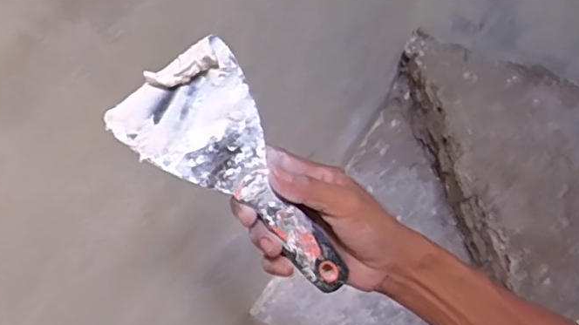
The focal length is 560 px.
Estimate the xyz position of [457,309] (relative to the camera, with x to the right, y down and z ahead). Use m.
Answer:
(0.129, 0.113, 0.427)

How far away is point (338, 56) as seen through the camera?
1.107 metres

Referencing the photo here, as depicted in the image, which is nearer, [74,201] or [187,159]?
[187,159]

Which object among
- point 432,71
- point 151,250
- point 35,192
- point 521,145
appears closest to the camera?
point 35,192

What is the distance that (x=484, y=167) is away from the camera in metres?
1.257

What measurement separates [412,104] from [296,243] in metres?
1.198

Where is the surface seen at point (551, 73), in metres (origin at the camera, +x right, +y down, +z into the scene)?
(0.681, -0.231, 1.408)

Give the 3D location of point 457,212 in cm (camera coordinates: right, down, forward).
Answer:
(41.8, 12.4, 137.5)

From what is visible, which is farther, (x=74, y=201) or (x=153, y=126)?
(x=74, y=201)

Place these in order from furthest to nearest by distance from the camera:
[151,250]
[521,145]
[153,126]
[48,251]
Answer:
[521,145]
[151,250]
[48,251]
[153,126]

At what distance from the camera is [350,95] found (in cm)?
124.3

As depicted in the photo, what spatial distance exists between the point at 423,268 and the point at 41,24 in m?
0.355

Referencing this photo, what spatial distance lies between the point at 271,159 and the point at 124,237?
378 mm

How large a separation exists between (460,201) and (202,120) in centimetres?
102.1

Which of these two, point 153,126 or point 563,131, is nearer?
point 153,126

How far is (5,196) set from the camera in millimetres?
518

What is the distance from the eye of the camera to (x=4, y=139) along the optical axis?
0.487m

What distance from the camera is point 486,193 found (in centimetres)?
124.6

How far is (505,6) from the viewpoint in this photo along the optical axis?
1.350 m

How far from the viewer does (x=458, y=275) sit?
424 mm

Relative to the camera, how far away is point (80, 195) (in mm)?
612

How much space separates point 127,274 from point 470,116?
89.2 centimetres

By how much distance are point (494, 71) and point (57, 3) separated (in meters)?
1.235
